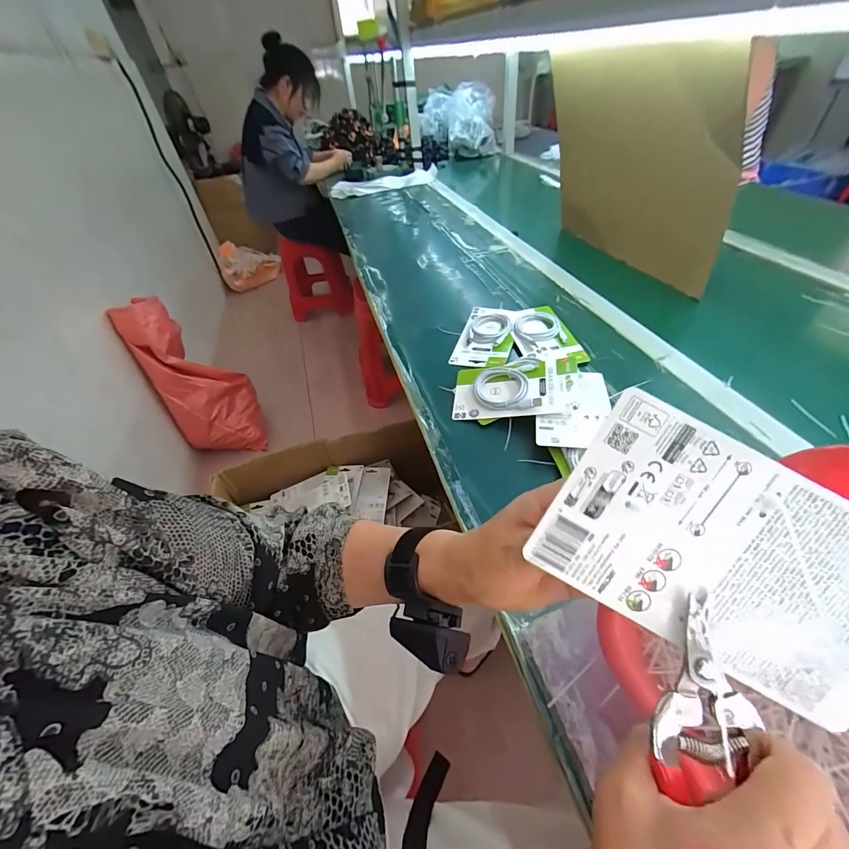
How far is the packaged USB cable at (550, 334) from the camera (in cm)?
65.9
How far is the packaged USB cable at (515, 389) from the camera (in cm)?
54.7
